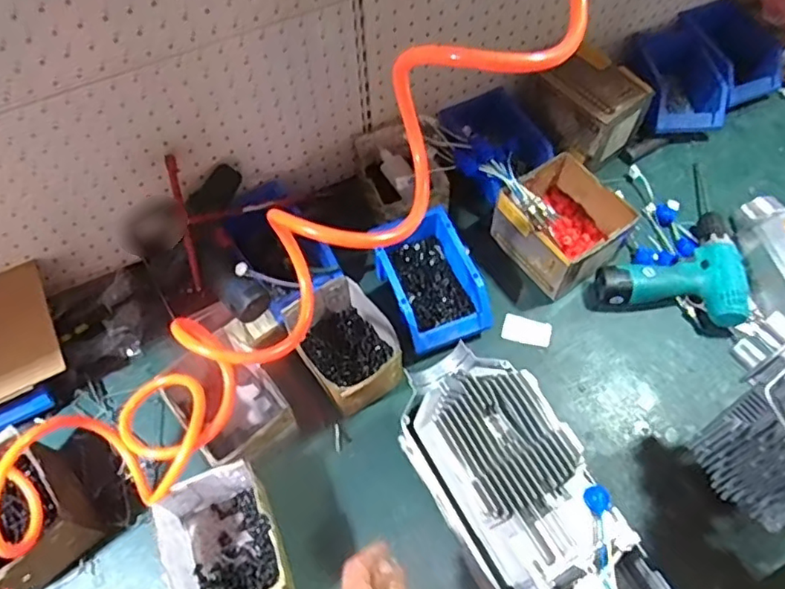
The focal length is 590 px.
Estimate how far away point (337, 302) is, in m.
0.741
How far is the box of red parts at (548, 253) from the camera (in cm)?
84.6
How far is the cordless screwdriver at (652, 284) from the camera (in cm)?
85.7
